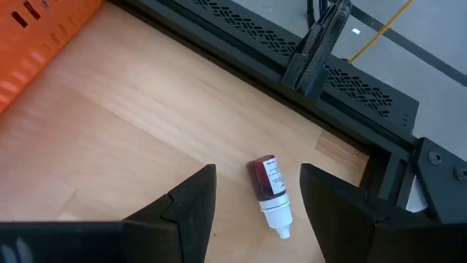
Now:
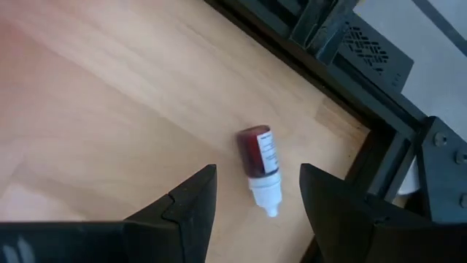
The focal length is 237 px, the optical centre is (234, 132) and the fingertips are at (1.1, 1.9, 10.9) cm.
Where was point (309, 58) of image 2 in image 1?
[301, 98]
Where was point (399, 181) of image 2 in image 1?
[404, 199]
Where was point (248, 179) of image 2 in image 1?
[259, 202]
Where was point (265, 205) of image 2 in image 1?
[277, 226]
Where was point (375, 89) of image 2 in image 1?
[364, 119]
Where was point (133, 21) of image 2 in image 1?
[161, 81]
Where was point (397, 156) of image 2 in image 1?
[396, 176]
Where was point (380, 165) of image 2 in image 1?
[382, 184]
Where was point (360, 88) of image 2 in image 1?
[349, 117]
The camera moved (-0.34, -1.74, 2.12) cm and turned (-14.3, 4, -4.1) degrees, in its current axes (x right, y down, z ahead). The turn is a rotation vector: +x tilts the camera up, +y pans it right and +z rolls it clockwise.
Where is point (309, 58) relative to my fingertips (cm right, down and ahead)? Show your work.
Same point in image 1: (301, 98)
Lens distortion: small
Without the rotation = (301, 98) rotated by (14.3, -4, 4.1) degrees = (292, 40)
Disparity in y = 40 - 58 = -18 px
Pixels from centre = 40 - 132 = -92 px
Depth = (focal length × move down - pixels from centre × move ahead) / disparity = (237 × (-1.74) - (-92) × 2.12) / (-18) = (-412.38 - (-195.04)) / (-18) = -217.34 / (-18) = 12.1 cm
Right of the camera = (x - centre x) × depth / focal length = (309 - 234) × 12.1 / 237 = 3.8 cm
Down from the camera = (y - centre y) × depth / focal length = (58 - 132) × 12.1 / 237 = -3.8 cm
From the fingertips = (right, down, depth) - fingertips = (3.8, -3.8, 12.1) - (1.1, 1.9, 10.9) = (2.7, -5.7, 1.2) cm
Is that point where the fingertips would close? no
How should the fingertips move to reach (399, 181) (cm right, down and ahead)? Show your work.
Same point in image 1: (404, 199)
Lens distortion: small
Without the rotation = (404, 199) rotated by (14.3, -4, 4.1) degrees = (371, 147)
Disparity in y = 147 - 181 = -34 px
Pixels from centre = 147 - 132 = 15 px
Depth = (focal length × move down - pixels from centre × move ahead) / disparity = (237 × (-1.74) - 15 × 2.12) / (-34) = (-412.38 - 31.8) / (-34) = -444.18 / (-34) = 13.1 cm
Right of the camera = (x - centre x) × depth / focal length = (399 - 234) × 13.1 / 237 = 9.1 cm
Down from the camera = (y - centre y) × depth / focal length = (181 - 132) × 13.1 / 237 = 2.7 cm
From the fingertips = (right, down, depth) - fingertips = (9.1, 2.7, 13.1) - (1.1, 1.9, 10.9) = (8.0, 0.8, 2.2) cm
Is that point where the fingertips would close? no
